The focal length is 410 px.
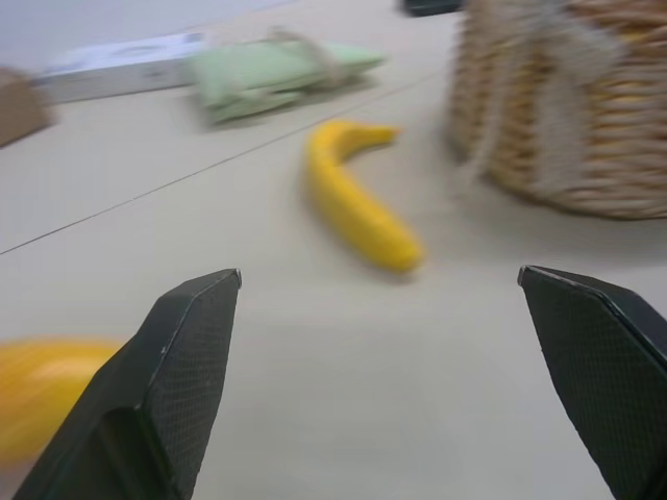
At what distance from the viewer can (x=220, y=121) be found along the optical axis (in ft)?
1.228

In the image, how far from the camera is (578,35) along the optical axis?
0.187 metres

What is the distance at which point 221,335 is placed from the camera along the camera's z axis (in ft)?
0.286

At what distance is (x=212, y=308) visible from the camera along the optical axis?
0.082 meters

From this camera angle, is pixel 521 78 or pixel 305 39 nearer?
pixel 521 78

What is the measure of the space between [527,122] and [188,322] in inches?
8.55

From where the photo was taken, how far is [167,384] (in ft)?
0.200

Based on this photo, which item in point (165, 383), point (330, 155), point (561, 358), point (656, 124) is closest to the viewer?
point (165, 383)

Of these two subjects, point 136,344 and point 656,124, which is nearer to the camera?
point 136,344

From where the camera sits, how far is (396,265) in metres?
0.215

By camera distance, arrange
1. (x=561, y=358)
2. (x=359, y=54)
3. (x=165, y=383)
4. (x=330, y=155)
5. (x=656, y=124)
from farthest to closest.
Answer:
(x=359, y=54) > (x=330, y=155) > (x=656, y=124) > (x=561, y=358) > (x=165, y=383)

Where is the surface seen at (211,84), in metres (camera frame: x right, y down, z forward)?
(-0.109, -0.149, 0.364)

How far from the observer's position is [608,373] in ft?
0.228

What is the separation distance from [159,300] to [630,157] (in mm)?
228

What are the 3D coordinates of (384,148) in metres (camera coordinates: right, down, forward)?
(0.039, -0.080, 0.317)

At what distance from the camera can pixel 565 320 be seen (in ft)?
0.272

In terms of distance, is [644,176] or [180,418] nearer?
[180,418]

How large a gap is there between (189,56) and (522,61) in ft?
1.184

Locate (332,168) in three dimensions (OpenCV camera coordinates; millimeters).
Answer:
(0, -51, 251)

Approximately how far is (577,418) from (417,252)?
13.6 cm

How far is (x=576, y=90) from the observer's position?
0.654 ft

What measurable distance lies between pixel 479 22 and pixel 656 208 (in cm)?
14.8

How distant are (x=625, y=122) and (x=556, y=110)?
0.104 feet
